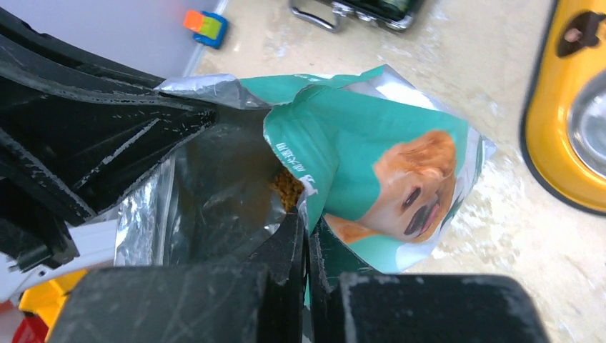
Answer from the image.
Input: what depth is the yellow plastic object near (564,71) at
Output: 34.8 centimetres
